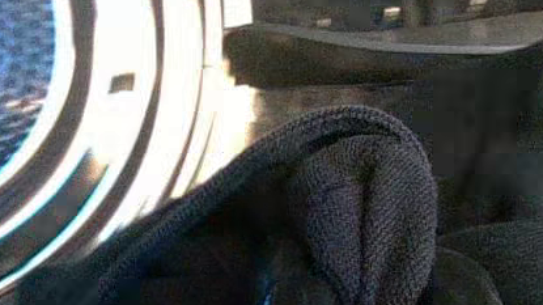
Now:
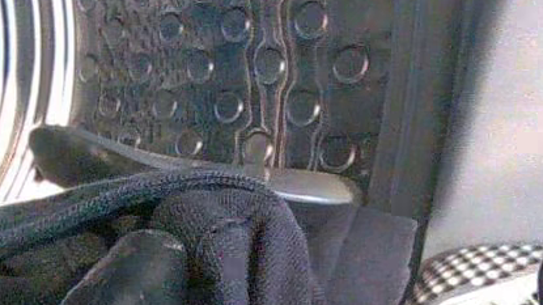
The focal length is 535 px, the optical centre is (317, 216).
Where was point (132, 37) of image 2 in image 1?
out of view
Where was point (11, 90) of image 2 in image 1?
[192, 0]
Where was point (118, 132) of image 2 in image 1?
[296, 21]
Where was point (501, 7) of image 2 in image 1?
out of view
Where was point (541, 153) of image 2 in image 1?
out of view
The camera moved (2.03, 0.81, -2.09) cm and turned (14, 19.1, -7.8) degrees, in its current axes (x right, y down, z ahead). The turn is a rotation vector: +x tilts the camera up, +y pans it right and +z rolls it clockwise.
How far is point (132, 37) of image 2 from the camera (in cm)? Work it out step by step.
Same point in image 1: out of view, so can't triangulate
Depth ≈ 40.0 cm
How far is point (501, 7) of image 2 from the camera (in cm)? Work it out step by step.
Same point in image 1: out of view, so can't triangulate
Depth ≈ 17.5 cm
